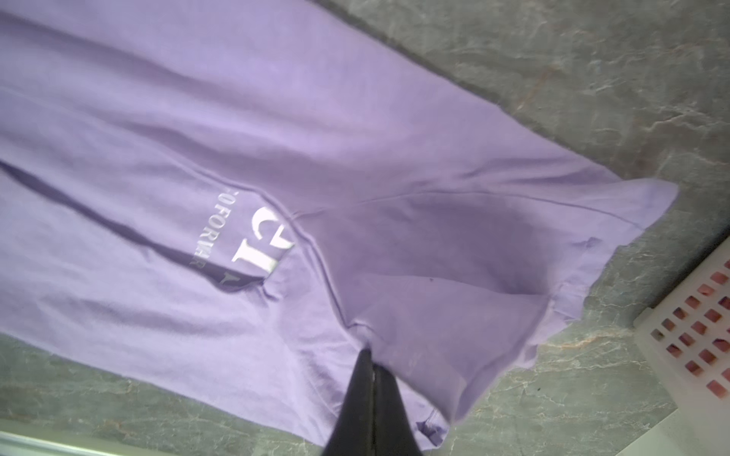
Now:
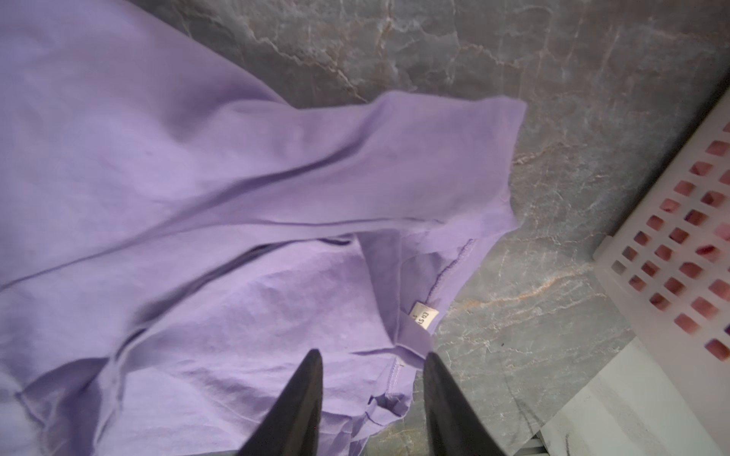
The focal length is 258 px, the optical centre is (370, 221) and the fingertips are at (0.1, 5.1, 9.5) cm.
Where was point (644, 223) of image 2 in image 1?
[683, 301]
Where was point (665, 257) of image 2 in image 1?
[700, 331]
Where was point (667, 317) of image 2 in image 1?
[700, 383]
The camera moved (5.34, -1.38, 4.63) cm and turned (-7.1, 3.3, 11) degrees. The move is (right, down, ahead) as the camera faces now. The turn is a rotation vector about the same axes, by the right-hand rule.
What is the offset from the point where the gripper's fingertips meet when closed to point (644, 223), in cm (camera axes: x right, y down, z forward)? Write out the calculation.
In image 1: (683, 301)
Lens distortion: small, but non-square pixels can throw off triangulation
Depth by eye ≈ 15.3 cm
Right of the camera ≈ 16.4 cm
Down from the camera ≈ 0.1 cm
From the fingertips = (right, down, depth) − fingertips = (16.4, 0.1, 15.3) − (0.1, 5.1, 9.5) = (16.3, -5.0, 5.8) cm
If I closed now, would that point be between the fingertips? no
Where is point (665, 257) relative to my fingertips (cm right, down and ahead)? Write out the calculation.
In image 1: (700, 331)
Lens distortion: small, but non-square pixels can throw off triangulation
Depth by eye ≈ 14.0 cm
Right of the camera ≈ 16.1 cm
Down from the camera ≈ 1.8 cm
From the fingertips = (right, down, depth) − fingertips = (16.1, 1.8, 14.0) − (0.1, 5.1, 9.5) = (16.0, -3.3, 4.5) cm
If I closed now, would that point be between the fingertips? no
